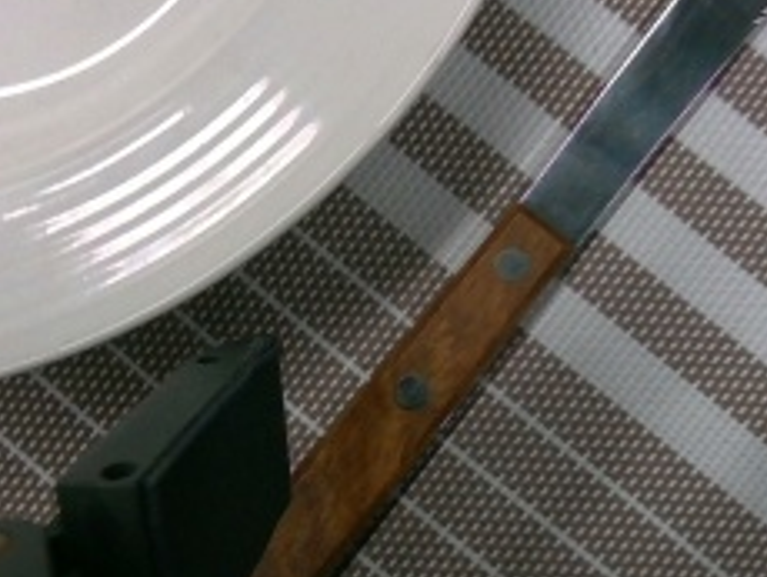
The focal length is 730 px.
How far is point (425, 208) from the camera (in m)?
0.136
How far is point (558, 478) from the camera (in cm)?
13.4
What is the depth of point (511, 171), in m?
0.136
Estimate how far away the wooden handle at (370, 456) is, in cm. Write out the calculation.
Actual size ≈ 1.6 cm
Opposite edges: (332, 428), (402, 479)
Size in the image = sqrt((402 - 332)^2 + (479 - 428)^2) = 87 px
Distance = focal length * actual size / size in the image = 730 * 1.6 / 87 = 13.4 cm
